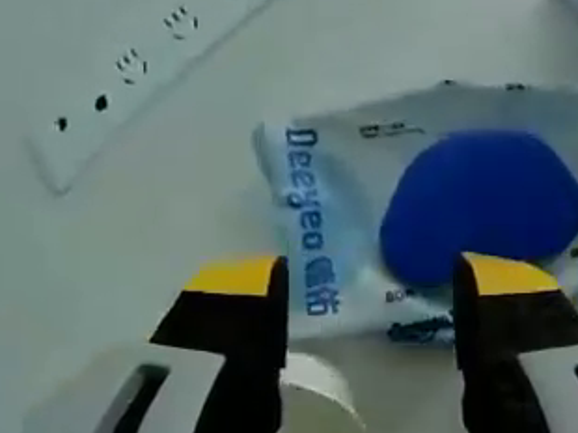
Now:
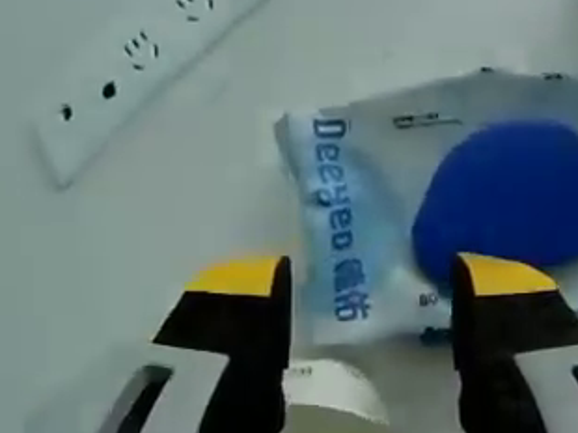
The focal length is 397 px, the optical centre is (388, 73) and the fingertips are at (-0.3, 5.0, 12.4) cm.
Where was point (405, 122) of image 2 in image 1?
[371, 131]
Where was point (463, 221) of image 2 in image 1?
[430, 223]
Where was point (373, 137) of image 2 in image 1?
[342, 145]
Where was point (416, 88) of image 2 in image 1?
[382, 100]
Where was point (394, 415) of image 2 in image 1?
[362, 406]
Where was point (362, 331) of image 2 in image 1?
[332, 325]
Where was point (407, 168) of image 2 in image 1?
[374, 174]
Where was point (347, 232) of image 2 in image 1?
[317, 233]
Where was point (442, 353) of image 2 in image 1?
[415, 349]
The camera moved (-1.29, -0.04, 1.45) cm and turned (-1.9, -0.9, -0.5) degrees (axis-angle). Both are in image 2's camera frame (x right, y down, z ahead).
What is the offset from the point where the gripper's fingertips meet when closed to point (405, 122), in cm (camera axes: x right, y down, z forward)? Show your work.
Same point in image 1: (371, 131)
Lens distortion: small
Corrected for the turn = (371, 131) rotated by (1.9, 0.9, 0.5) degrees = (377, 117)
Shift in x = 377 - 405 = -28 px
Pixels from centre = 377 - 388 = -11 px
Depth = (focal length × move right - pixels from centre × move ahead) / shift = (397 × (-1.29) - (-11) × 1.45) / (-28) = (-512.13 - (-15.95)) / (-28) = -496.18 / (-28) = 17.7 cm
Right of the camera = (x - centre x) × depth / focal length = (405 - 388) × 17.7 / 397 = 0.8 cm
Down from the camera = (y - centre y) × depth / focal length = (122 - 73) × 17.7 / 397 = 2.2 cm
From the fingertips = (right, down, depth) - fingertips = (0.8, 2.2, 17.7) - (-0.3, 5.0, 12.4) = (1.1, -2.8, 5.3) cm
Between the fingers? no
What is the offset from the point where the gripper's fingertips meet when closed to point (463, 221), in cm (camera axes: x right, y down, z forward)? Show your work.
Same point in image 1: (430, 223)
Lens distortion: too large to triangulate
Depth by eye ≈ 16.8 cm
Right of the camera ≈ 3.4 cm
Down from the camera ≈ 6.6 cm
From the fingertips = (right, down, depth) - fingertips = (3.4, 6.6, 16.8) - (-0.3, 5.0, 12.4) = (3.7, 1.6, 4.4) cm
Between the fingers? no
